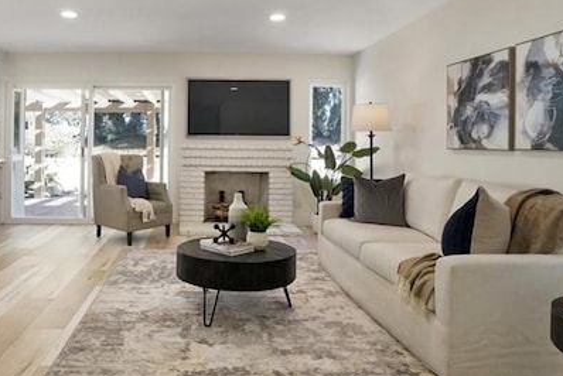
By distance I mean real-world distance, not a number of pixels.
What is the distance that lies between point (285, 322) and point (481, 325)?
3.96ft

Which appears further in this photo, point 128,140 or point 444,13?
point 128,140

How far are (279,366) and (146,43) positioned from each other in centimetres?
478

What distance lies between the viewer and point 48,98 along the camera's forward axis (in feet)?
22.5

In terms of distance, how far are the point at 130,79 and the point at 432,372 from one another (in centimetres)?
561

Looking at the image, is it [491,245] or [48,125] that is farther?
[48,125]

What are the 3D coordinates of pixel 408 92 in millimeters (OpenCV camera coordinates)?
(1324, -1023, 5505)

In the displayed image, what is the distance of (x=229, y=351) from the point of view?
108 inches

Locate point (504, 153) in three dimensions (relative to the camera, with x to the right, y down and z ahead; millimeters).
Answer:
(1590, -256, 3843)

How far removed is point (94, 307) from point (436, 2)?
388cm

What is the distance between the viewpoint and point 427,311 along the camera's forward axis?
8.65ft

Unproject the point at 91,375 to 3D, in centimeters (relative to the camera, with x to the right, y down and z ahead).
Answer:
(-92, 91, 234)

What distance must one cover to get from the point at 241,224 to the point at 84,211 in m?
4.22

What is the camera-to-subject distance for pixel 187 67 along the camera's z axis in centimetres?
684

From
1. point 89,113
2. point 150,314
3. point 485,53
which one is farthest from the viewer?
point 89,113

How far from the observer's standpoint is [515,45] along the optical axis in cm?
367

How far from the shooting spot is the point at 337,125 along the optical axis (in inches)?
291

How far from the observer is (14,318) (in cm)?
304

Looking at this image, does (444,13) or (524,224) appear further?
(444,13)

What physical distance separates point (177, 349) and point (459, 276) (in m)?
1.49

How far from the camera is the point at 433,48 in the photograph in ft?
16.1

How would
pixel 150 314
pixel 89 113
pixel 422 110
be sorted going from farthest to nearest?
pixel 89 113 > pixel 422 110 > pixel 150 314

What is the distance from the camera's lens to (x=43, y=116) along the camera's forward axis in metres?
6.86
